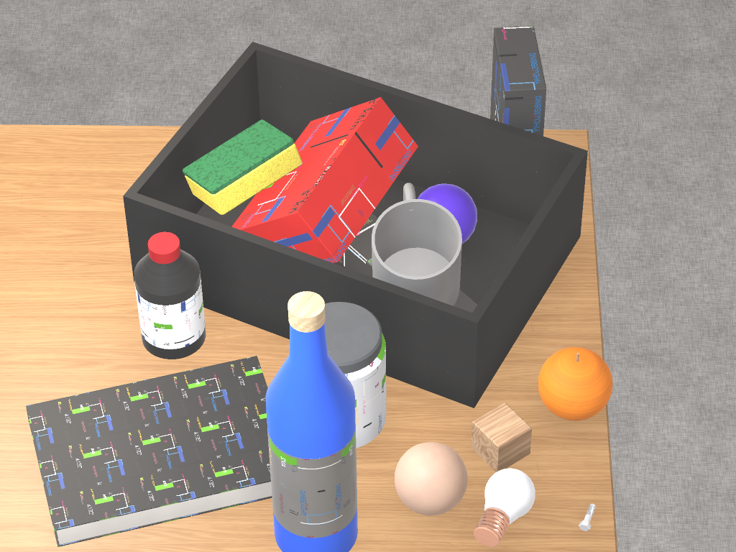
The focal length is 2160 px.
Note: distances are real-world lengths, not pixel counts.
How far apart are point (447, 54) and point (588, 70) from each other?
228 millimetres

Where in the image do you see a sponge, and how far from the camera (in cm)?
(242, 167), 212.3 cm

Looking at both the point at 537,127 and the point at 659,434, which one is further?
the point at 659,434

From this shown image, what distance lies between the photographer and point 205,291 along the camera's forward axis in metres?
2.143

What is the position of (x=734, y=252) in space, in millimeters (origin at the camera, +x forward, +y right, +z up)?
(3159, 537, 34)

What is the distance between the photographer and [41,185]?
2.287m

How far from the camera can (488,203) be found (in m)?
2.244

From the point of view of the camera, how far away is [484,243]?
2217 millimetres

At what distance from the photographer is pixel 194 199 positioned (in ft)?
7.331

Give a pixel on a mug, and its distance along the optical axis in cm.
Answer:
(418,248), 212.4 cm

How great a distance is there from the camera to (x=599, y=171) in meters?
3.282

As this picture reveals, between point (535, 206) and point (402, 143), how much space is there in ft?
0.510

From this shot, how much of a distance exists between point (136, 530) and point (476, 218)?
19.17 inches

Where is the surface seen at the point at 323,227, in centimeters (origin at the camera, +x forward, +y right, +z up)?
(207.8, -4.3, 4.7)

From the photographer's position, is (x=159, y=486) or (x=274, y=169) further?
(x=274, y=169)

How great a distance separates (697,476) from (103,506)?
1139 millimetres

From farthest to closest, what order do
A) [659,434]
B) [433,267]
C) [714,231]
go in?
1. [714,231]
2. [659,434]
3. [433,267]

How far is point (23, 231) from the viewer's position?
224.0cm

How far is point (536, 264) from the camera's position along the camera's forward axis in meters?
2.103
